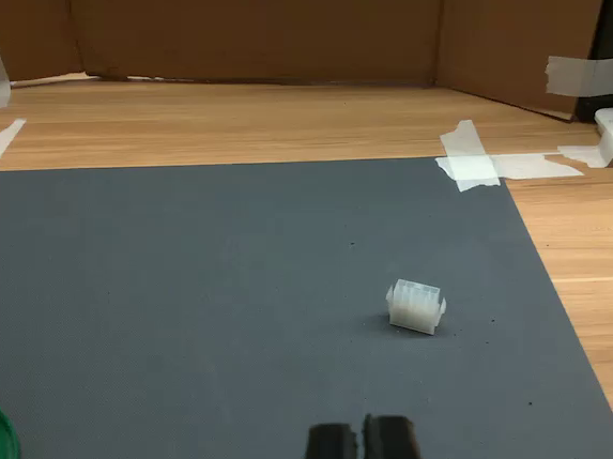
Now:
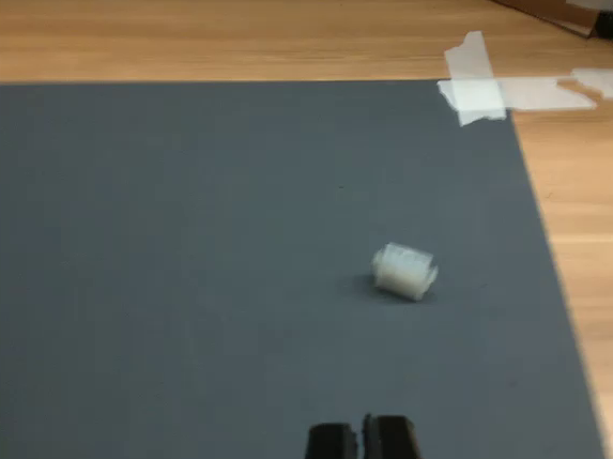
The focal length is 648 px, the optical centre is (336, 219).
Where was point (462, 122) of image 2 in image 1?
[460, 189]
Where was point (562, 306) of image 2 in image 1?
[570, 336]
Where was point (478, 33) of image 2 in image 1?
[469, 121]
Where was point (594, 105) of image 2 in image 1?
[581, 174]
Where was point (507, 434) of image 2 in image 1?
[528, 449]
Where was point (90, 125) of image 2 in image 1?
[118, 198]
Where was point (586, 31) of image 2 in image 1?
[567, 116]
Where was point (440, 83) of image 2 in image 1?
[437, 160]
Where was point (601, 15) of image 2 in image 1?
[579, 101]
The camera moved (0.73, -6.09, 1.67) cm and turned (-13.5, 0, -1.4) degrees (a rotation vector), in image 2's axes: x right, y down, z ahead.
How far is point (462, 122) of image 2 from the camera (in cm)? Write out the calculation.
In image 1: (460, 189)
Lens distortion: small
Corrected for the turn = (460, 189) rotated by (13.5, 0, 1.4) degrees = (468, 35)
Shift in y = 35 − 122 = -87 px
Pixels from centre = 35 − 219 = -184 px
Depth = (focal length × move down − pixels from centre × move ahead) / shift = (648 × (-6.09) − (-184) × 1.67) / (-87) = (-3946.32 − (-307.28)) / (-87) = -3639.04 / (-87) = 41.8 cm
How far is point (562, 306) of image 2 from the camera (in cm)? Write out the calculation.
In image 1: (570, 336)
Lens distortion: small
Corrected for the turn = (570, 336) rotated by (13.5, 0, 1.4) degrees = (565, 188)
Shift in y = 188 − 306 = -118 px
Pixels from centre = 188 − 219 = -31 px
Depth = (focal length × move down − pixels from centre × move ahead) / shift = (648 × (-6.09) − (-31) × 1.67) / (-118) = (-3946.32 − (-51.77)) / (-118) = -3894.55 / (-118) = 33.0 cm
